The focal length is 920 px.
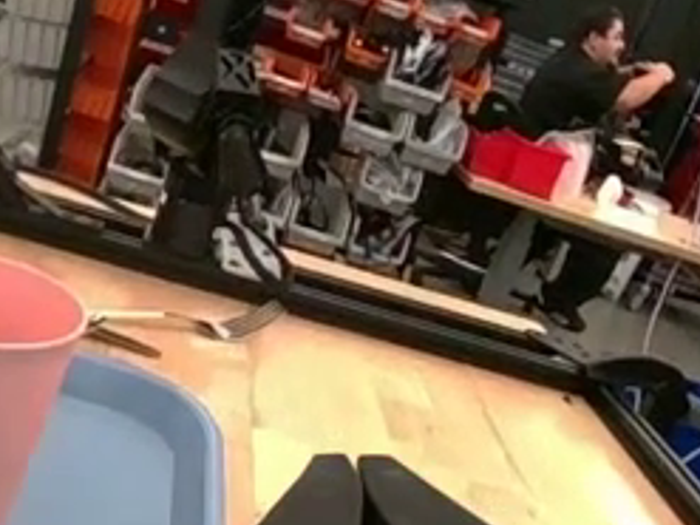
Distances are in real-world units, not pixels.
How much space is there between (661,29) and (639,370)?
12.284 ft

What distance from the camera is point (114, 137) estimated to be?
2.300 meters

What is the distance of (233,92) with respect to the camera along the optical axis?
2.300ft

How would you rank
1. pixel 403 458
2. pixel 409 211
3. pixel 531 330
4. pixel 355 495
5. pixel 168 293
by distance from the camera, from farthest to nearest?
pixel 409 211, pixel 531 330, pixel 168 293, pixel 403 458, pixel 355 495

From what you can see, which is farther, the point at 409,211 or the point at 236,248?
the point at 409,211

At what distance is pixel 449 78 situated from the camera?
219.2cm

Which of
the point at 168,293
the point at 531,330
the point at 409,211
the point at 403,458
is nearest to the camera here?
the point at 403,458

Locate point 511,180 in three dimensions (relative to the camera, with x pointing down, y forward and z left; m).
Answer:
(-0.195, 2.301, -0.384)

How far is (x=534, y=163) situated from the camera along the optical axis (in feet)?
7.519

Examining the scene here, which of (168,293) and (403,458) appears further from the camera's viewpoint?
(168,293)

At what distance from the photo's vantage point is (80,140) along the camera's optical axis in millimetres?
2333

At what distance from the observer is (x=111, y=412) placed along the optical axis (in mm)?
485

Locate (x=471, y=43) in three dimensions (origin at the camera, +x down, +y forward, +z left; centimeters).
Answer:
(-49.9, 219.3, -27.2)

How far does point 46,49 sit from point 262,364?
1942 millimetres

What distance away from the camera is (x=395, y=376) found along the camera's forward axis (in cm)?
69.6

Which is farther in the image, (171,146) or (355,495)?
(171,146)

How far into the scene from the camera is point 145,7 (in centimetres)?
222.2

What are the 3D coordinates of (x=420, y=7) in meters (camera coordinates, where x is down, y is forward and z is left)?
(-0.575, 2.152, -0.152)

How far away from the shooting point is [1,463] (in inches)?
12.23

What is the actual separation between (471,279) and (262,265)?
200.2 cm

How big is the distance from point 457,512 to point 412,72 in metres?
2.140

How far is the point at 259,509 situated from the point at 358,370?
231 mm

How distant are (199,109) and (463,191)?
1843mm
